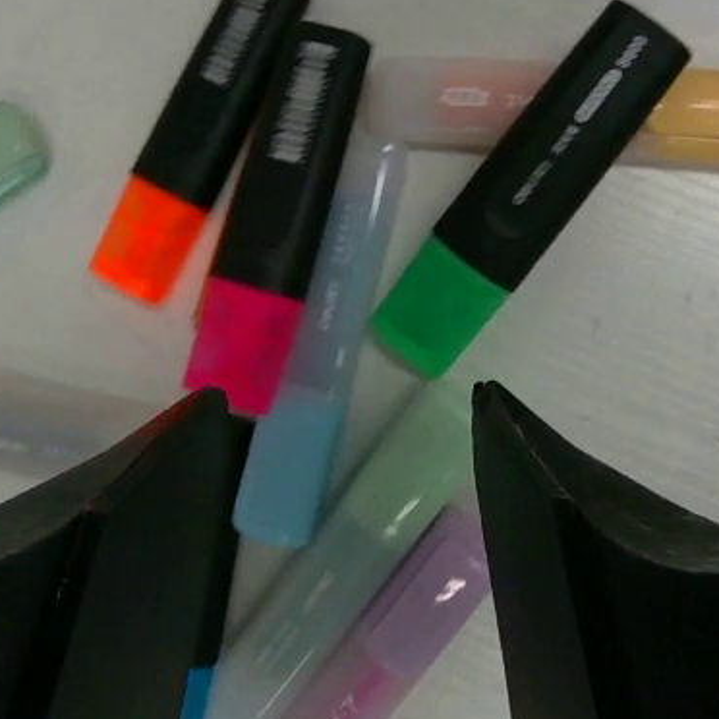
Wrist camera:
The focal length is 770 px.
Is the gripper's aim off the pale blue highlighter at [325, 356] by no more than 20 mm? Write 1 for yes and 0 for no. 0
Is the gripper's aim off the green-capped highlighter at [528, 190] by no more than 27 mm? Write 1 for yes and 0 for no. 0
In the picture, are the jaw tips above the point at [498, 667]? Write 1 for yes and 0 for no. 1.
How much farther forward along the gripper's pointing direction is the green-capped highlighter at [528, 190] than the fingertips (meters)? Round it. Around 0.06 m forward.
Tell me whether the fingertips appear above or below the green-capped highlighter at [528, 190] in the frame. In the frame, the fingertips are below the green-capped highlighter at [528, 190].
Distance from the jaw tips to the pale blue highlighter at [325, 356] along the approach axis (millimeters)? 43 mm along the approach axis.
